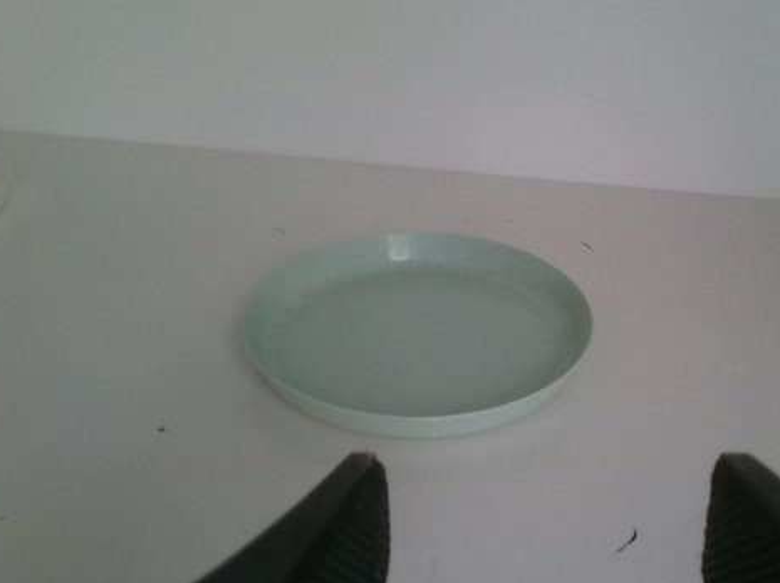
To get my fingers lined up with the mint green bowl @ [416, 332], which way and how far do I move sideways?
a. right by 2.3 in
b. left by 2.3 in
b

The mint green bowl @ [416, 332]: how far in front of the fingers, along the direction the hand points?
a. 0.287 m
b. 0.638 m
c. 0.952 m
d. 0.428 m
a

